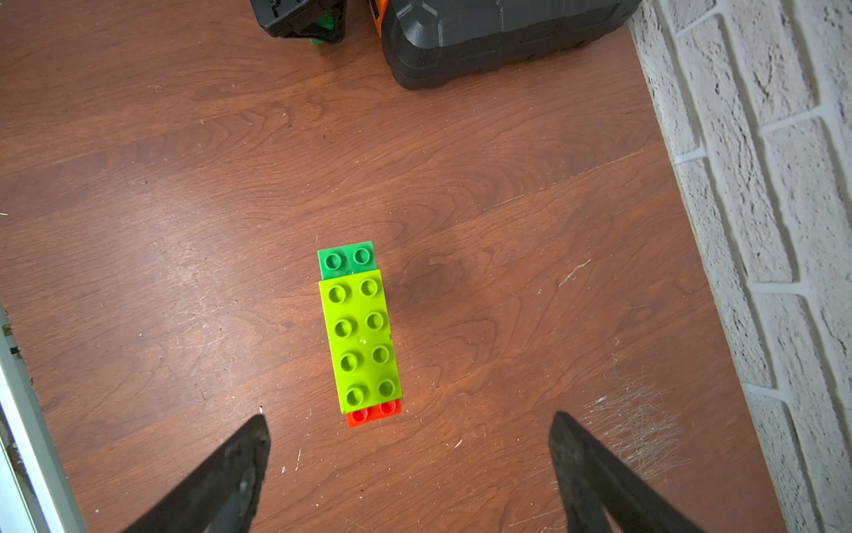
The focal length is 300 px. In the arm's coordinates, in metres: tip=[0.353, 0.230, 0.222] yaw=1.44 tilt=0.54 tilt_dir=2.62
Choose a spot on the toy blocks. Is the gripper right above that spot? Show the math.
Toy blocks: pixel (364, 341)
Where the gripper would land: (387, 370)
Error right in the picture ≈ -0.012 m
Error up in the picture ≈ 0.015 m
Picture right, in the arm's axes = (cos(yaw), sin(yaw)) = (cos(1.44), sin(1.44)) = (0.130, 0.991)
Picture up, in the arm's axes = (-sin(yaw), cos(yaw)) = (-0.991, 0.130)
Move = error right * picture right + error up * picture up = -0.012 * (0.130, 0.991) + 0.015 * (-0.991, 0.130) = (-0.016, -0.010) m
New position = tip + move = (0.353, 0.230) + (-0.016, -0.010) = (0.337, 0.220) m
Distance to move = sqrt((-0.016)^2 + (-0.010)^2) = 0.019 m
Lined up (within 0.02 m)? 0.019 < 0.02, so yes
